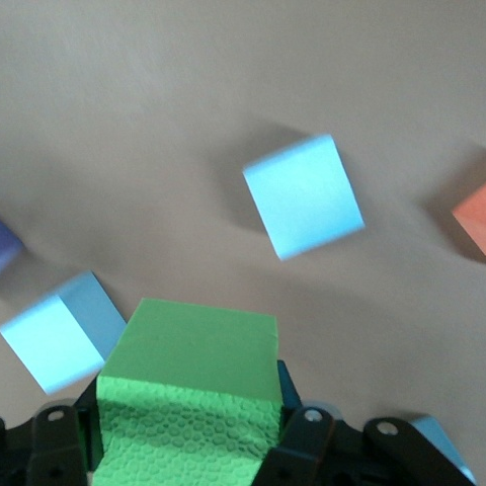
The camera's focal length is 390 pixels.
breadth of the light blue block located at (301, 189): 5.9 centimetres.
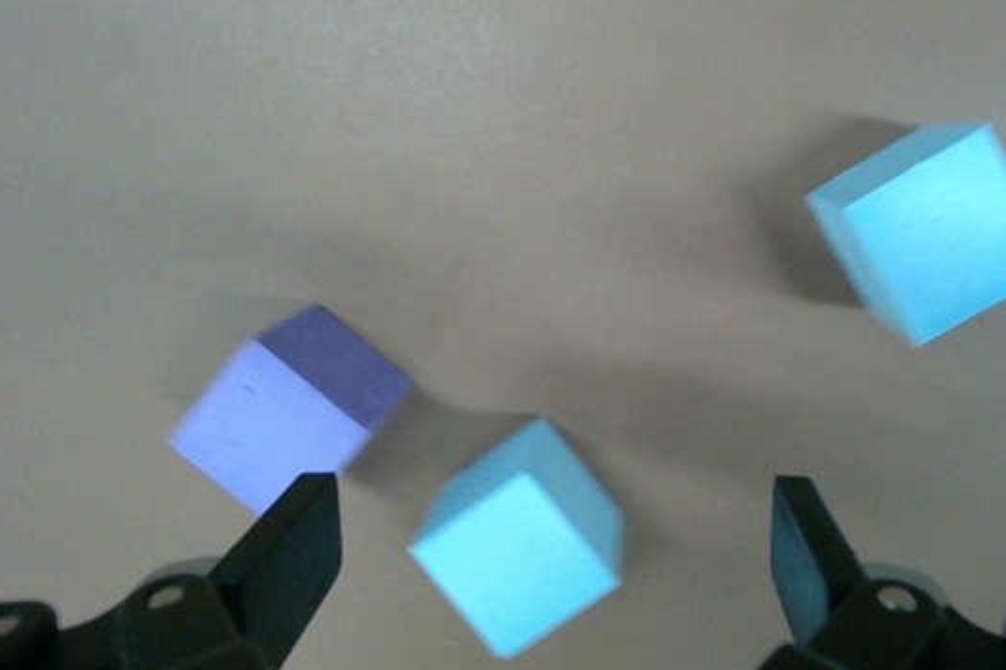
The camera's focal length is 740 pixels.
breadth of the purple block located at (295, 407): 8.1 centimetres.
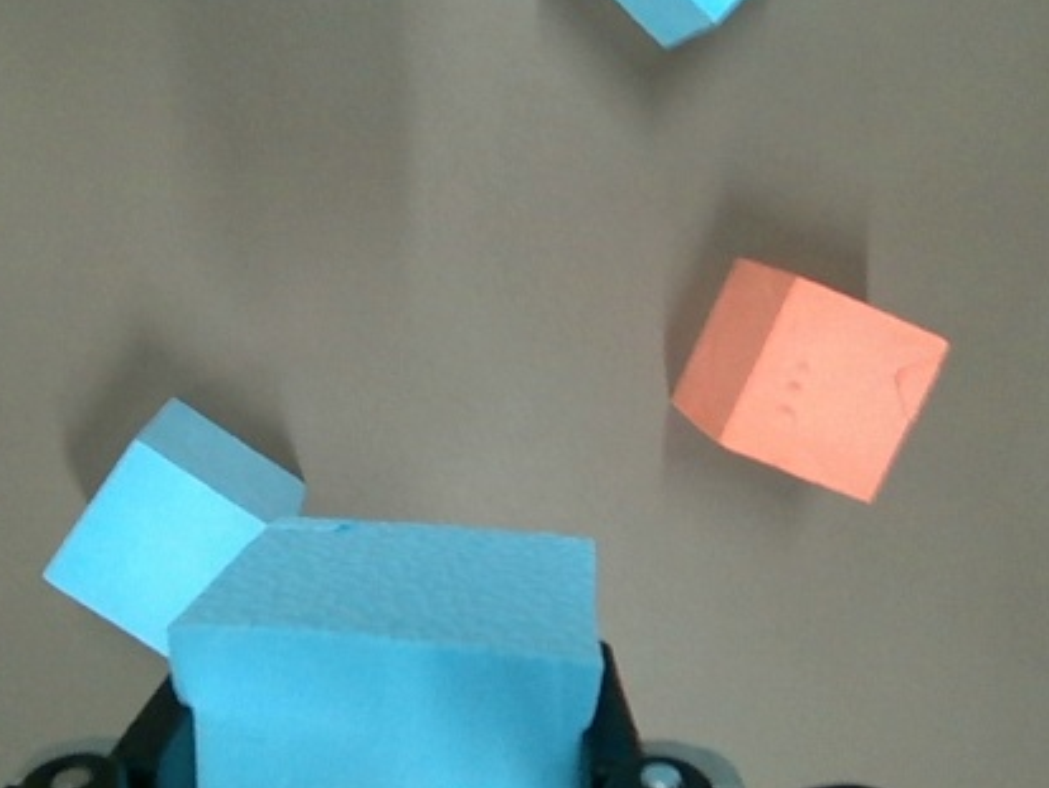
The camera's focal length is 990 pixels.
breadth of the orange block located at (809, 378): 8.0 centimetres.
